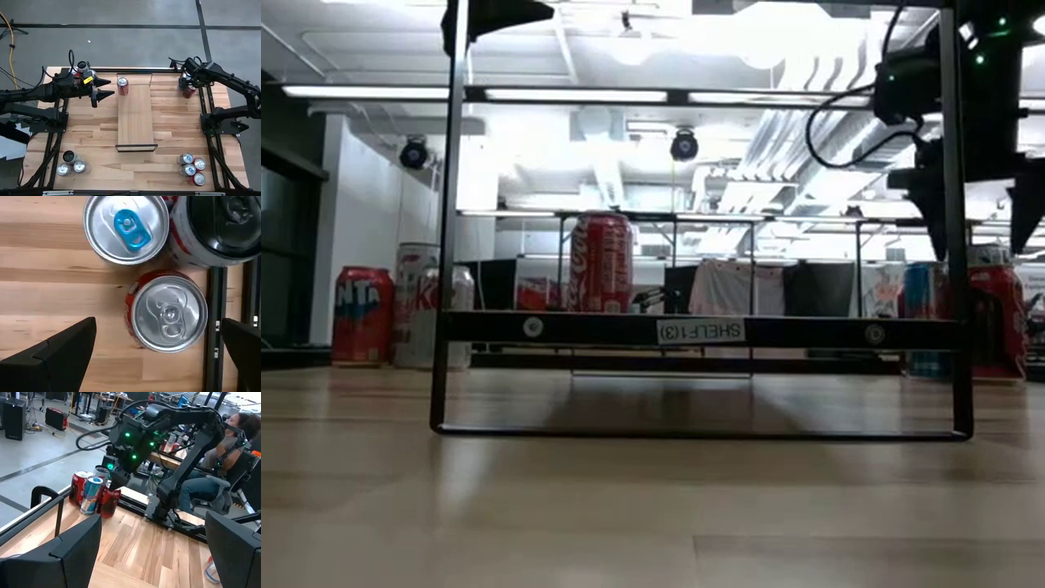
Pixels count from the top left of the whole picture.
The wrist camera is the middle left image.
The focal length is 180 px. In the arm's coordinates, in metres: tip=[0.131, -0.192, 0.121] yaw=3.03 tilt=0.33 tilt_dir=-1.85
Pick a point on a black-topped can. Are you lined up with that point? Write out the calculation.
Black-topped can: pixel (236, 220)
Spot straight below the gripper: (160, 321)
Offset right in the image ≈ 0.034 m
Offset up in the image ≈ 0.057 m
Image right, in the arm's axes = (cos(yaw), sin(yaw)) = (cos(3.03), sin(3.03)) = (-0.994, 0.111)
Image up, in the arm's axes = (-sin(yaw), cos(yaw)) = (-0.111, -0.994)
Move = offset right · image right + offset up · image up = 0.034 · (-0.994, 0.111) + 0.057 · (-0.111, -0.994) = (-0.040, -0.053) m
Goal = tip + move = (0.131, -0.192) + (-0.040, -0.053) = (0.091, -0.245) m
Length of the move = √((-0.040)² + (-0.053)²) = 0.066 m
Lined up (within 0.02 m)? 0.066 ≥ 0.02, so no
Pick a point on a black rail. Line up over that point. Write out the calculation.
Black rail: pixel (216, 321)
Spot straight below the gripper: (160, 321)
Offset right in the image ≈ 0.092 m
Offset up in the image ≈ -0.022 m
Image right, in the arm's axes = (cos(yaw), sin(yaw)) = (cos(3.03), sin(3.03)) = (-0.994, 0.111)
Image up, in the arm's axes = (-sin(yaw), cos(yaw)) = (-0.111, -0.994)
Move = offset right · image right + offset up · image up = 0.092 · (-0.994, 0.111) + (-0.022) · (-0.111, -0.994) = (-0.089, 0.032) m
Goal = tip + move = (0.131, -0.192) + (-0.089, 0.032) = (0.042, -0.160) m
Length of the move = √((-0.089)² + 0.032²) = 0.095 m
Already lined up (within 0.02 m)? 0.095 ≥ 0.02, so no
